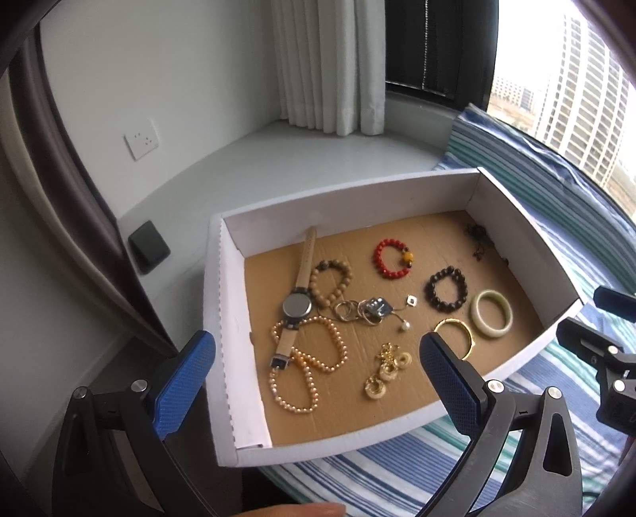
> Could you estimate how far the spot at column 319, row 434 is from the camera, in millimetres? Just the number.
230
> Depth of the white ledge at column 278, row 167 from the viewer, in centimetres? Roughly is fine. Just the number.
57
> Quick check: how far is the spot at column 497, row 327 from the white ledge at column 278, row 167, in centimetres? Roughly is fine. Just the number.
57
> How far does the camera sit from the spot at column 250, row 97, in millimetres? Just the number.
650
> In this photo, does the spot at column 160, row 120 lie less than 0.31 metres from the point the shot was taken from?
no
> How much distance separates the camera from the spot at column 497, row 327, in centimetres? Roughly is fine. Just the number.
28
